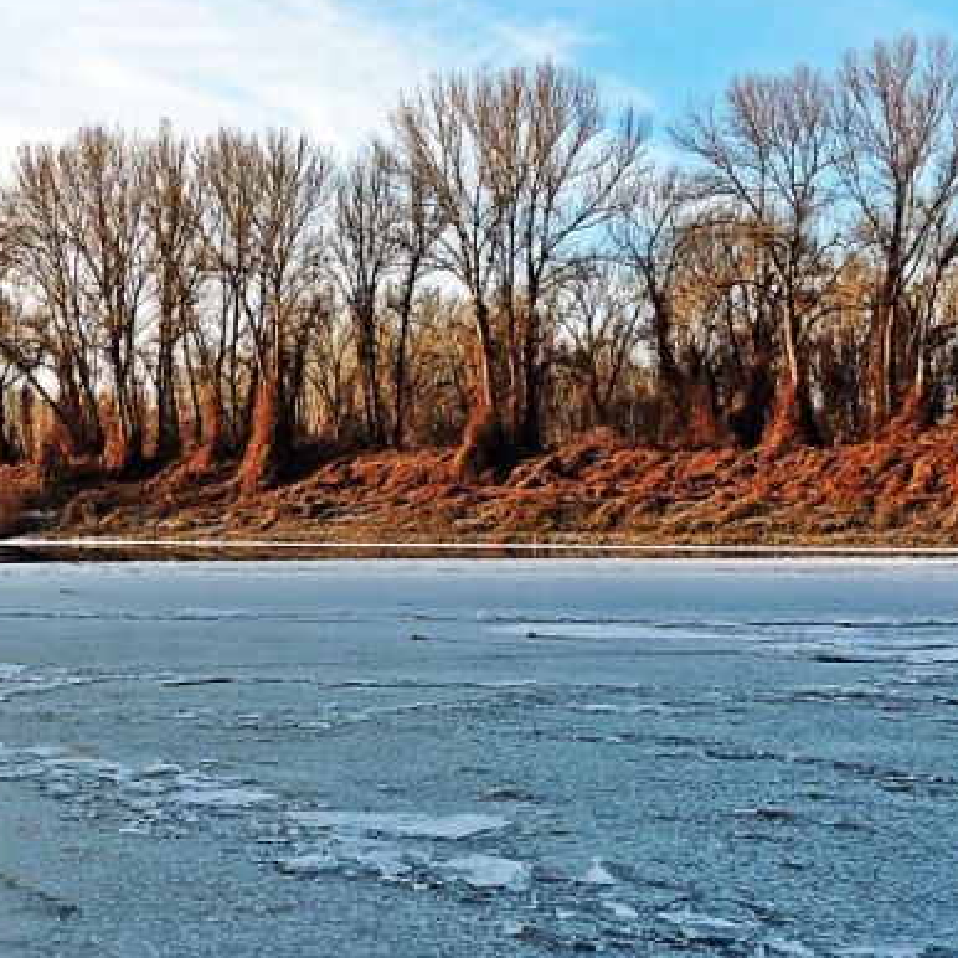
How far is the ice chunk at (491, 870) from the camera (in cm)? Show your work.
Endpoints: (442, 867), (529, 877)
True size ≈ 24.7 cm
Size in the image = √((529 − 442)² + (877 − 867)²) = 88 px
Focal length ≈ 1420 px
Depth = focal length × true size / size in the image = 1420 × 24.7 / 88 = 398.6 cm
